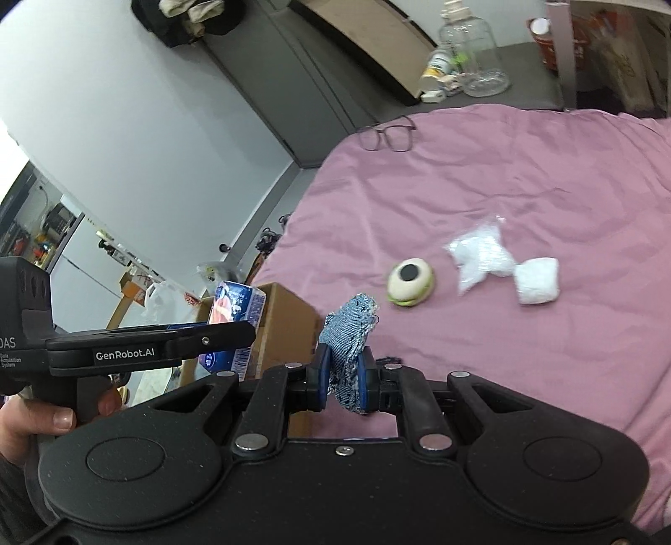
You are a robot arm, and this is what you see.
width of the cream-and-green round toy?
[A] 0.090 m
[B] 0.057 m
Answer: [B]
